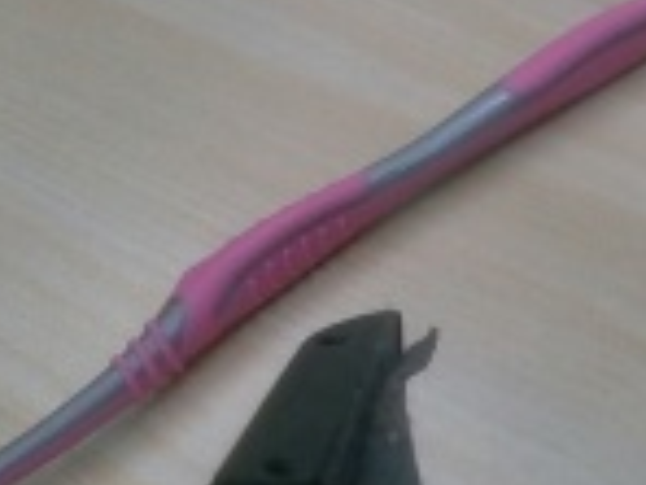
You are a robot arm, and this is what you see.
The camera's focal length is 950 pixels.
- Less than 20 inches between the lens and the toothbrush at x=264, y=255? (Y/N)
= Y
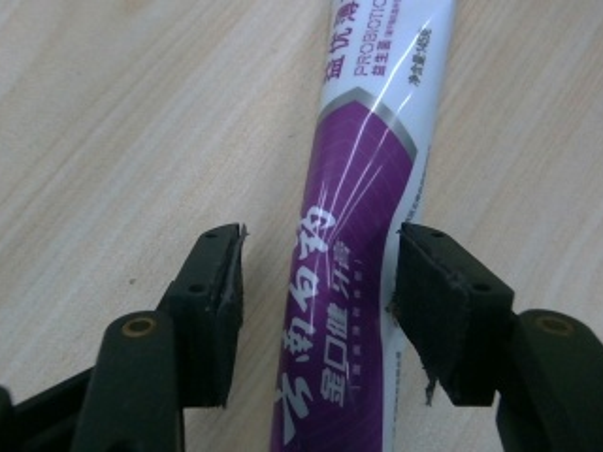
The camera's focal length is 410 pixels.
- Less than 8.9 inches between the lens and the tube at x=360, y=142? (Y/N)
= Y
